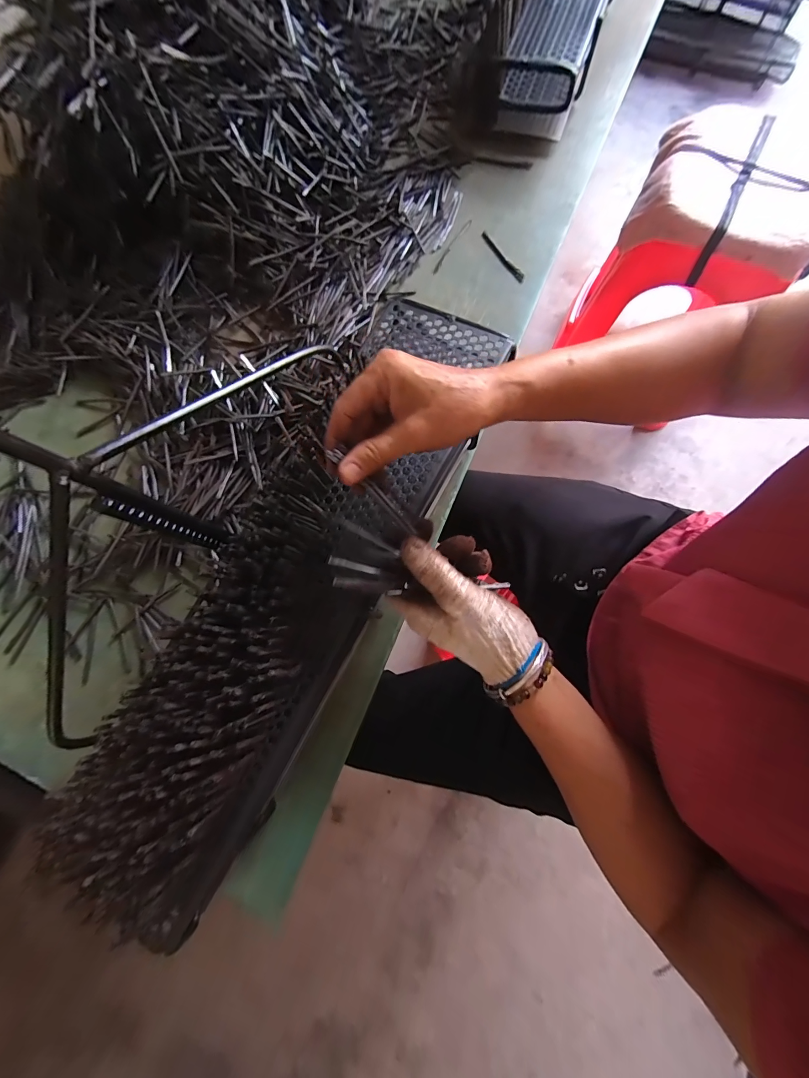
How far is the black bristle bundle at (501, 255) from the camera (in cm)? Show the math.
Edges: (481, 234), (523, 281)
True span ≈ 8.4 cm
Apparent span = √((523 - 481)² + (281 - 234)²) = 63 px
Focal length ≈ 360 px
Distance = focal length · true span / apparent span = 360 · 8.4 / 63 = 48.0 cm
